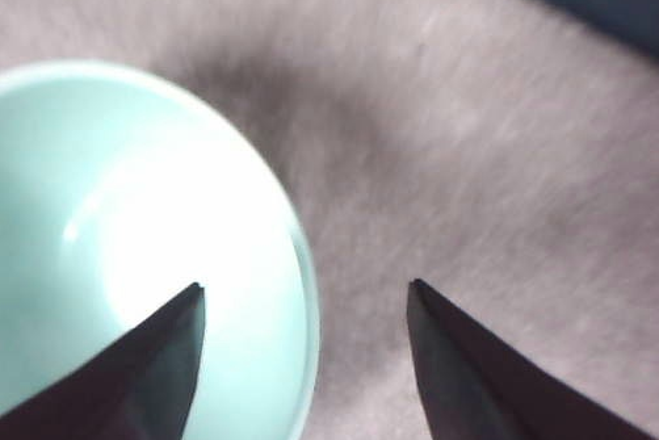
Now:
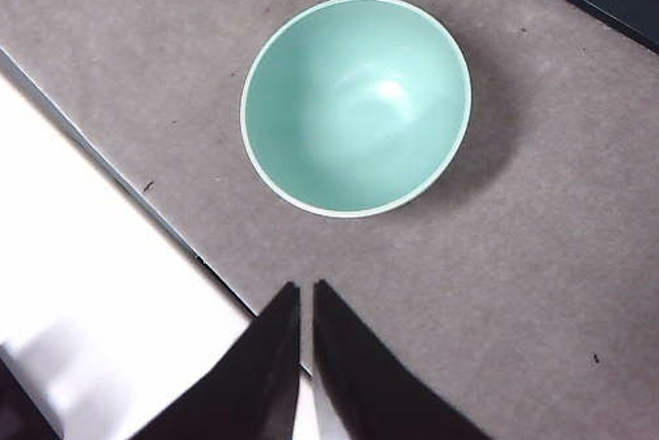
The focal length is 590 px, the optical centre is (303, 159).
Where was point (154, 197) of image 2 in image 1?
out of view
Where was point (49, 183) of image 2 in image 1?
out of view
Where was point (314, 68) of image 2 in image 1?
[37, 182]
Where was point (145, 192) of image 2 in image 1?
out of view
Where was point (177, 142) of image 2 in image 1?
out of view
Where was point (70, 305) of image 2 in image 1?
out of view
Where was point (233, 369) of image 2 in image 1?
on the gripper
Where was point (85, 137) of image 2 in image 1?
out of view
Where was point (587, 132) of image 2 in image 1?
[563, 250]
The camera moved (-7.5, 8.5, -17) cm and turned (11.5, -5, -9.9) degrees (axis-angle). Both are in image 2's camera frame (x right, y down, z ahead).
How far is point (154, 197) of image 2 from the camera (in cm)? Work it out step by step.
In image 1: out of view, so can't triangulate
Depth ≈ 38.4 cm
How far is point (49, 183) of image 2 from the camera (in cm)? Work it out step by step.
In image 1: out of view, so can't triangulate
Depth ≈ 40.9 cm
